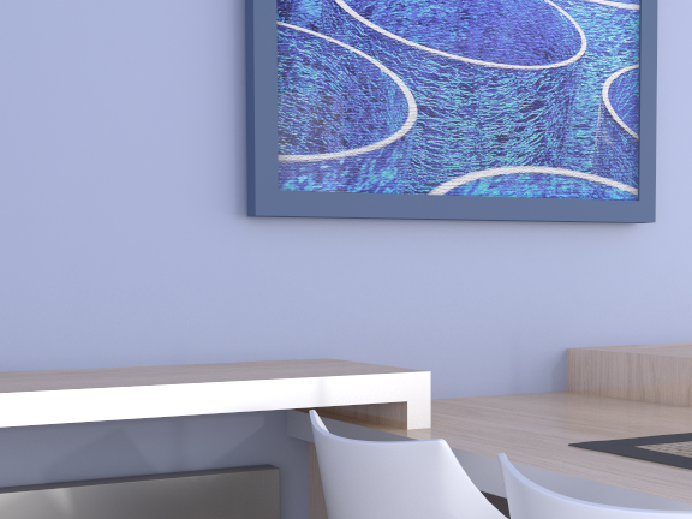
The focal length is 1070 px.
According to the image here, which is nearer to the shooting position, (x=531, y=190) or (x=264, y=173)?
(x=264, y=173)

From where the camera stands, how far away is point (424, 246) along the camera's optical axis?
112 inches

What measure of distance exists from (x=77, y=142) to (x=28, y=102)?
5.4 inches

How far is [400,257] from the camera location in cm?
282

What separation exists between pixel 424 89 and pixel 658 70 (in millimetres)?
864

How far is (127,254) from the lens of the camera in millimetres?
2452

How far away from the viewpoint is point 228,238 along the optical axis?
2580 millimetres

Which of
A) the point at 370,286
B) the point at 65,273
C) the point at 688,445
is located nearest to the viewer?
the point at 688,445

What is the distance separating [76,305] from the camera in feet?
7.84

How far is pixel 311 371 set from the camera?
2300 mm

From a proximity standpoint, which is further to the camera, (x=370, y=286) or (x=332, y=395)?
(x=370, y=286)

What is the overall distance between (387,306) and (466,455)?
85cm

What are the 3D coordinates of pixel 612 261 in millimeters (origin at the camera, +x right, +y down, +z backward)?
(761, 9, -3166)

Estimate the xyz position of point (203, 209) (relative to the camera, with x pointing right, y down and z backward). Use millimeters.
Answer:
(-341, -120, -2548)

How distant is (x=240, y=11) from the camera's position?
2609 mm

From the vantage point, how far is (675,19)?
3.30 m

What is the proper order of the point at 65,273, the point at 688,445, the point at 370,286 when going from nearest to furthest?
the point at 688,445 < the point at 65,273 < the point at 370,286

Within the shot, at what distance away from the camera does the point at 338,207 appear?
8.68ft

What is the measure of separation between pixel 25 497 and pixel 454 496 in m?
1.06

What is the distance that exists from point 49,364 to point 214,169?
0.61 m

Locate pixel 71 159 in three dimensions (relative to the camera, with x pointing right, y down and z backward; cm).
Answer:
(-62, -23, -239)

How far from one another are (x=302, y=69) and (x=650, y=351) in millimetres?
1200

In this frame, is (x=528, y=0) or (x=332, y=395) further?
(x=528, y=0)
